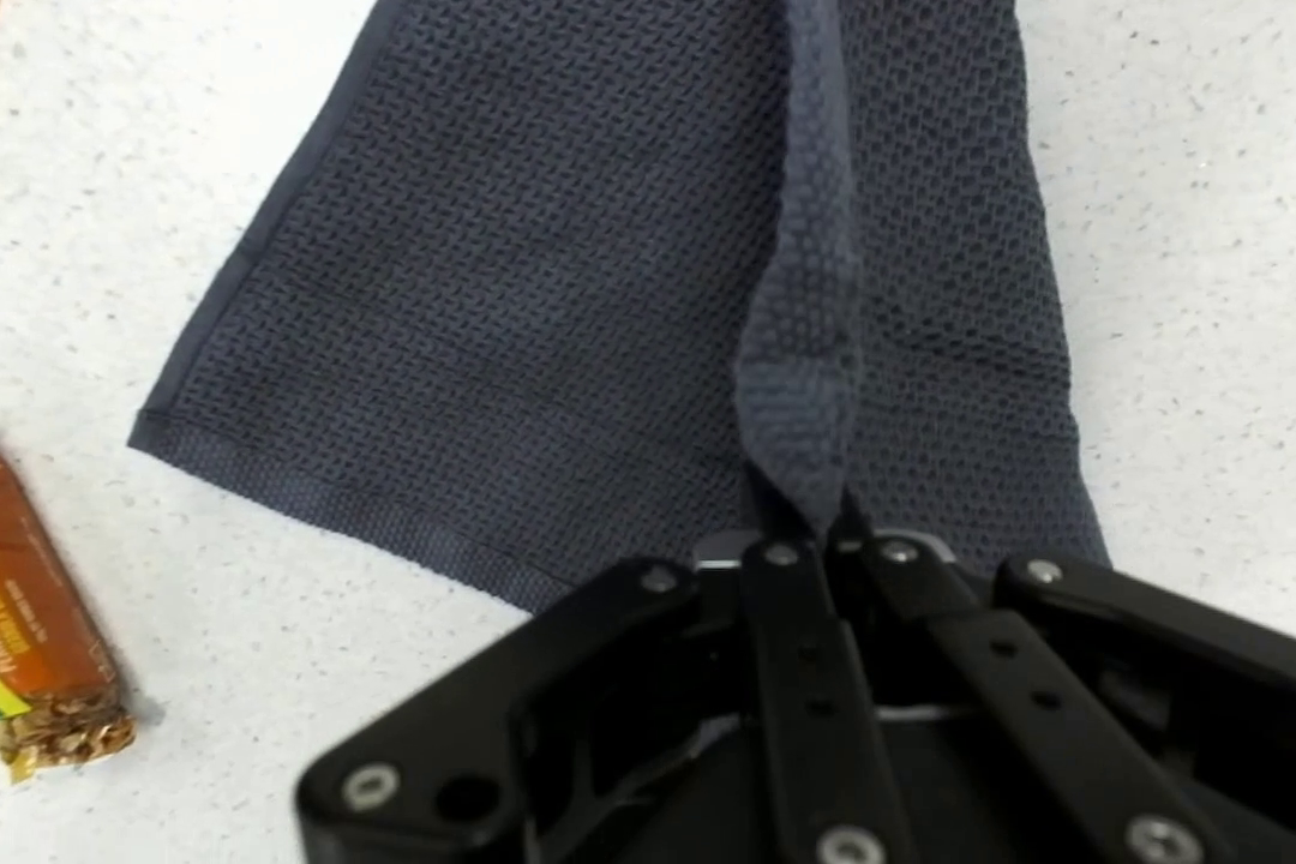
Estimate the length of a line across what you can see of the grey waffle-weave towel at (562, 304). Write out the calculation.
Actual span ≈ 25.4 cm
Edge pixels: (201, 304), (1059, 304)
Apparent span = 1059 - 201 = 858 px
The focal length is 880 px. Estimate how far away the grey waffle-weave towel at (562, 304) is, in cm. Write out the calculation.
Distance = focal length × actual span / apparent span = 880 × 25.4 / 858 = 26.1 cm
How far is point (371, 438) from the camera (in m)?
0.281
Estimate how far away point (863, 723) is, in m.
0.085
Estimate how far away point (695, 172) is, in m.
0.258
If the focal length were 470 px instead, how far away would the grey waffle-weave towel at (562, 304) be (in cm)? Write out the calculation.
Distance = focal length × actual span / apparent span = 470 × 25.4 / 858 = 13.9 cm
